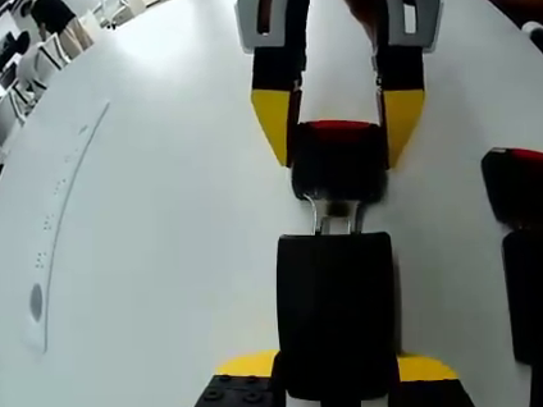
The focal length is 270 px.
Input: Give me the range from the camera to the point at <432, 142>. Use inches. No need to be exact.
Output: I'd estimate 6 inches.
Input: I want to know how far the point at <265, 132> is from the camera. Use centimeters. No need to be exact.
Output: I'd estimate 15 centimeters.
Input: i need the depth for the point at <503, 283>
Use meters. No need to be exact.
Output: 0.11 meters or so.
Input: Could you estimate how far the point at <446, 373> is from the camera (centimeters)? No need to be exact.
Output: 6 centimeters or so.
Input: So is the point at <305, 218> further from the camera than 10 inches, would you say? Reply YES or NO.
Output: NO
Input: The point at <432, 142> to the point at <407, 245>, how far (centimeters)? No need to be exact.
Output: Close to 8 centimeters.
